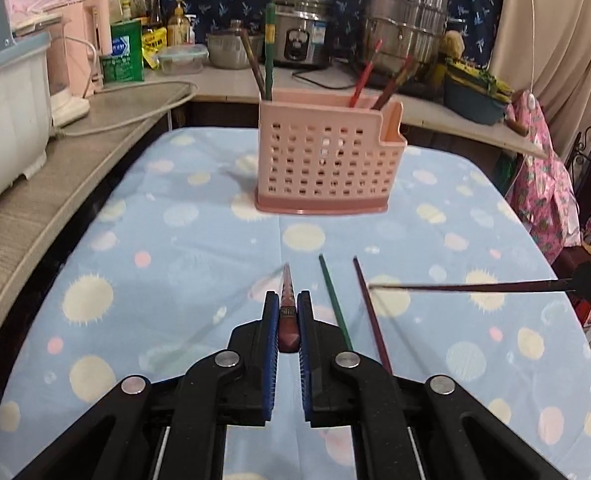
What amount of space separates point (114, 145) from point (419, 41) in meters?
0.830

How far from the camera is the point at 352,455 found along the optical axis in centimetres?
19.3

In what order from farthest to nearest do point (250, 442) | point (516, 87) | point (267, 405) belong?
point (516, 87) → point (250, 442) → point (267, 405)

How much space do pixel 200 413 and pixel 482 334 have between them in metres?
0.323

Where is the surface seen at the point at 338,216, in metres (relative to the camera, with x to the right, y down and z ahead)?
(0.057, -0.030, 0.400)

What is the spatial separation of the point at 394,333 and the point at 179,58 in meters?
0.836

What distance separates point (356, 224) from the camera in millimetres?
392

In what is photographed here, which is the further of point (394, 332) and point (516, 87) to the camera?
point (516, 87)

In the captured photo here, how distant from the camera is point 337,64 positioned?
3.368 feet

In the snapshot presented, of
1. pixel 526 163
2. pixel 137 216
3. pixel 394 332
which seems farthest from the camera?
pixel 526 163

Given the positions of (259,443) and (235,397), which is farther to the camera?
(259,443)

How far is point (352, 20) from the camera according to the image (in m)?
0.966

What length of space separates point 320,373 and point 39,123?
42.4 cm

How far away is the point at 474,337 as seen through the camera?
0.276 metres

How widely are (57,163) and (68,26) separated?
1.187 ft

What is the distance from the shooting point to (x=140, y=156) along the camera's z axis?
47.3cm

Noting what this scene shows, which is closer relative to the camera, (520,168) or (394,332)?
(394,332)

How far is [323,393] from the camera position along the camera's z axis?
0.068 meters

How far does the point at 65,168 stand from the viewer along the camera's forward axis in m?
0.320

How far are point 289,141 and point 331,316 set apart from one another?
19.3cm

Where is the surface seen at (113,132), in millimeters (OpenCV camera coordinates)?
(-288, -167, 402)

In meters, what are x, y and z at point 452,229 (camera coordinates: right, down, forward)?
(0.229, -0.013, 0.406)

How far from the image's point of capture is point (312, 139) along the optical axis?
330mm
